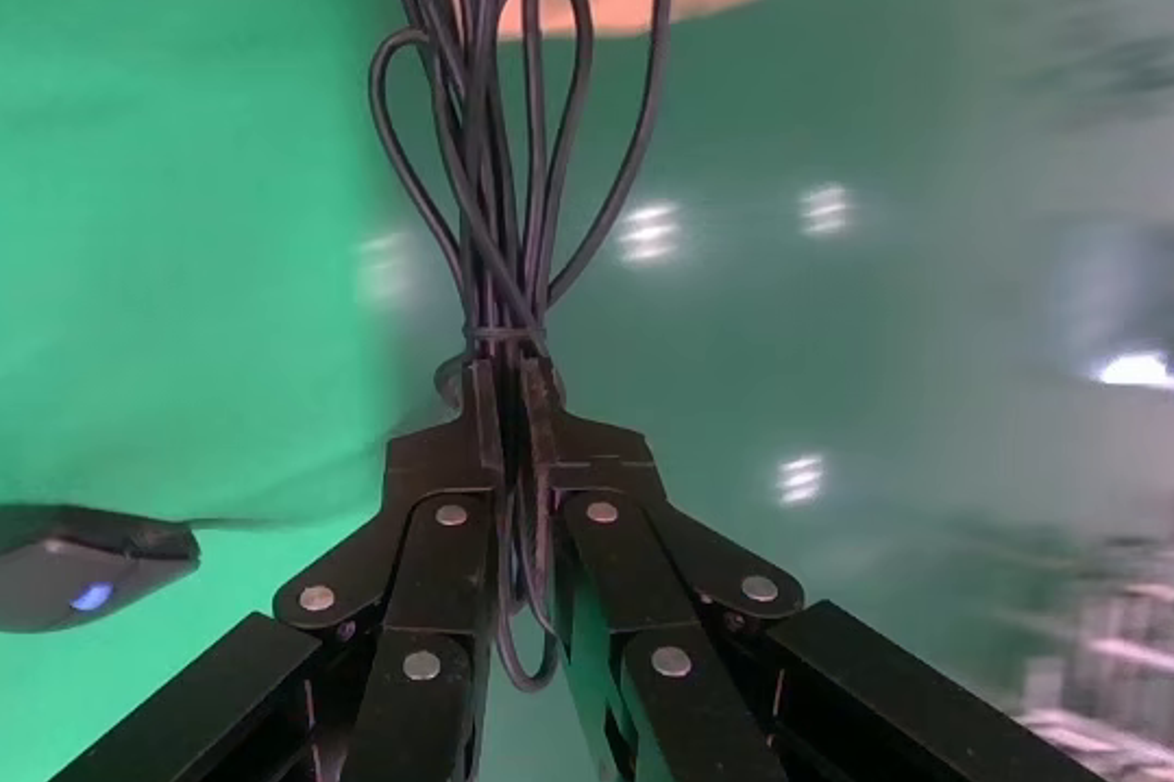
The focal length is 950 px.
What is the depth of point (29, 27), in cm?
33.8
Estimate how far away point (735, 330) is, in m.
0.709
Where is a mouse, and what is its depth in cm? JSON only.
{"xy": [55, 567], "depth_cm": 35.7}
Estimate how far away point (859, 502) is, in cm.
91.3
